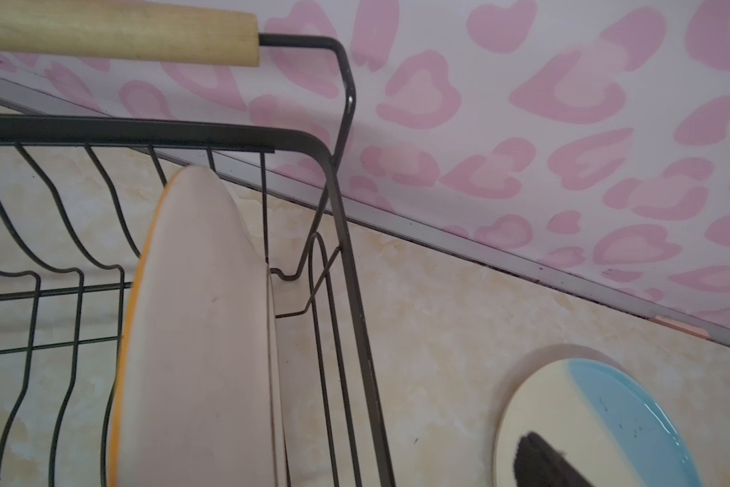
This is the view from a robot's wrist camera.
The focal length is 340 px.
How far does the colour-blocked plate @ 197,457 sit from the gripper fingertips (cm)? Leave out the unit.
4.2
